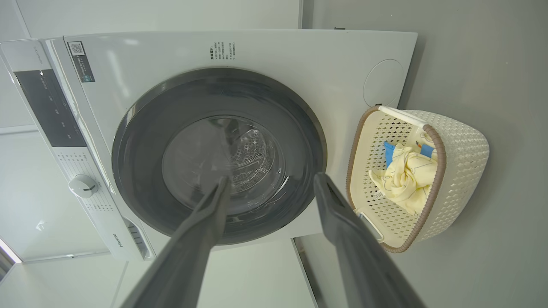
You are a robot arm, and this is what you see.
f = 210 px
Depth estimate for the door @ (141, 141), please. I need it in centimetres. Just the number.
41.8
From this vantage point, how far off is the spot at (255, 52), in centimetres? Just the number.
39.7
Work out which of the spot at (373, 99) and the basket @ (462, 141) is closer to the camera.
basket @ (462, 141)
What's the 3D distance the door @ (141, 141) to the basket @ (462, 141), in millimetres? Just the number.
574
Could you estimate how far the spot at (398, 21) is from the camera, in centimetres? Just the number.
53.8
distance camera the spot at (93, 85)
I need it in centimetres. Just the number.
37.4
